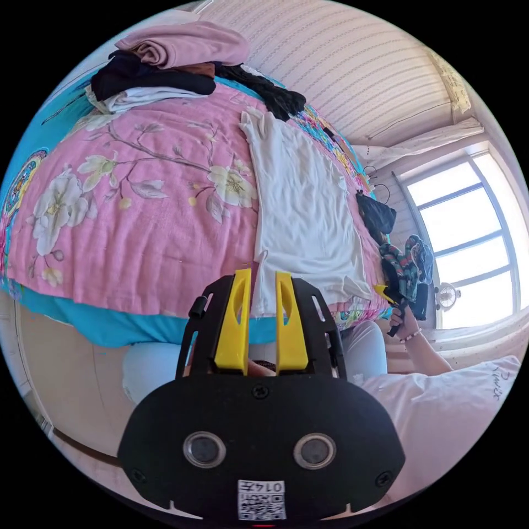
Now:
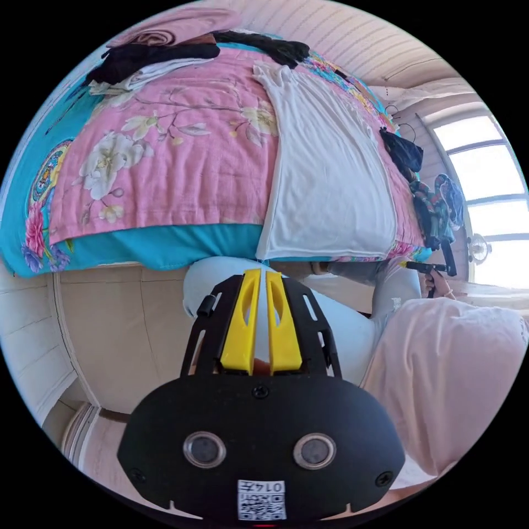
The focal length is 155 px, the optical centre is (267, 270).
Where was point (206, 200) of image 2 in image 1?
[145, 290]
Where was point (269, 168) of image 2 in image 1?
[225, 250]
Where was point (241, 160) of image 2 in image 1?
[193, 240]
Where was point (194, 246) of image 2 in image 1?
[134, 329]
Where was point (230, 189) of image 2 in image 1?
[173, 278]
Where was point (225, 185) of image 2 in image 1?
[167, 274]
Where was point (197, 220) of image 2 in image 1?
[134, 309]
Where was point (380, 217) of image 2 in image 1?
[346, 293]
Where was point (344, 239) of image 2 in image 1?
hidden
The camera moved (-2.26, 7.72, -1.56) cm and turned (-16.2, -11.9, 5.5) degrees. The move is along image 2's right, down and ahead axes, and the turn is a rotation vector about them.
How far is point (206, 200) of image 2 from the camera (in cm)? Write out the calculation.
Same point in image 1: (145, 290)
Lens distortion: too large to triangulate
Depth ≈ 17.7 cm
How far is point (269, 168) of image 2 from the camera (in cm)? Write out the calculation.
Same point in image 1: (225, 250)
Lens distortion: too large to triangulate
Depth ≈ 20.5 cm
